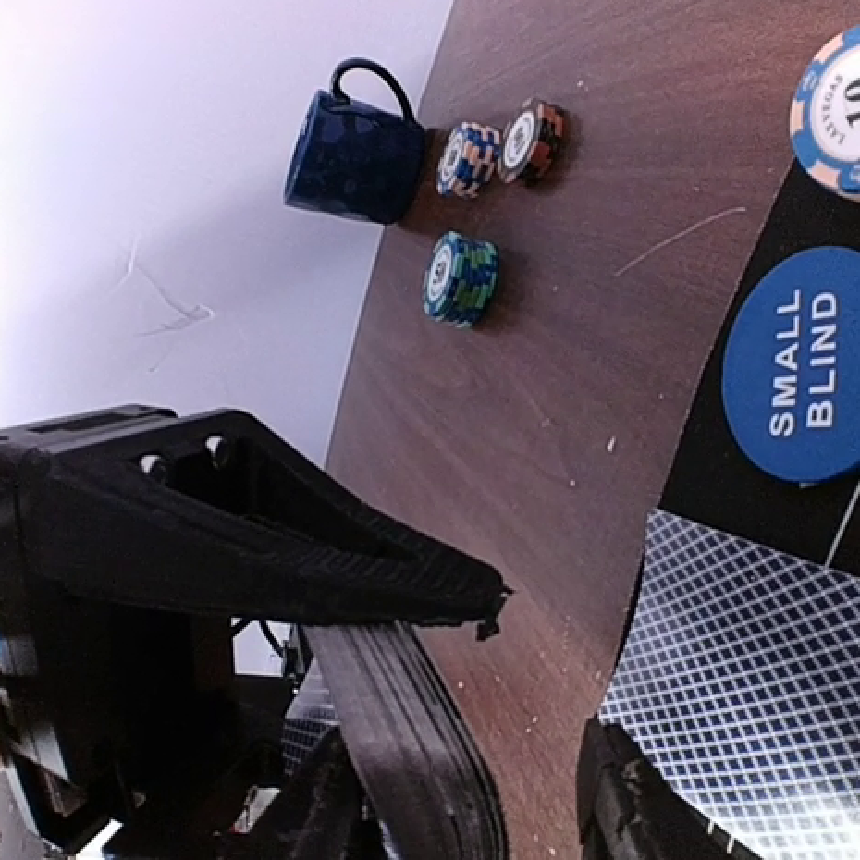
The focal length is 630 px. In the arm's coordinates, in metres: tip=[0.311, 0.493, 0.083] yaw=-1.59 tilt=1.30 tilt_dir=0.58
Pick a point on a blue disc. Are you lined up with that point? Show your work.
Blue disc: pixel (820, 354)
Spot straight below the gripper: (731, 730)
Error right in the picture ≈ 0.044 m
Error up in the picture ≈ 0.067 m
Picture right, in the arm's axes = (cos(yaw), sin(yaw)) = (cos(-1.59), sin(-1.59)) = (-0.019, -1.000)
Picture up, in the arm's axes = (-sin(yaw), cos(yaw)) = (1.000, -0.019)
Move = error right × picture right + error up × picture up = 0.044 × (-0.019, -1.000) + 0.067 × (1.000, -0.019) = (0.066, -0.045) m
Goal = tip + move = (0.311, 0.493) + (0.066, -0.045) = (0.377, 0.448) m
Distance to move = √(0.066² + (-0.045)²) = 0.080 m
Lined up (within 0.02 m)? 0.080 ≥ 0.02, so no
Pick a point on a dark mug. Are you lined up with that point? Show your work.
Dark mug: pixel (356, 165)
Spot straight below the gripper: (731, 730)
Error right in the picture ≈ -0.173 m
Error up in the picture ≈ 0.349 m
Picture right, in the arm's axes = (cos(yaw), sin(yaw)) = (cos(-1.59), sin(-1.59)) = (-0.019, -1.000)
Picture up, in the arm's axes = (-sin(yaw), cos(yaw)) = (1.000, -0.019)
Move = error right × picture right + error up × picture up = -0.173 × (-0.019, -1.000) + 0.349 × (1.000, -0.019) = (0.352, 0.166) m
Goal = tip + move = (0.311, 0.493) + (0.352, 0.166) = (0.663, 0.659) m
Distance to move = √(0.352² + 0.166²) = 0.389 m
Lined up (within 0.02 m)? 0.389 ≥ 0.02, so no
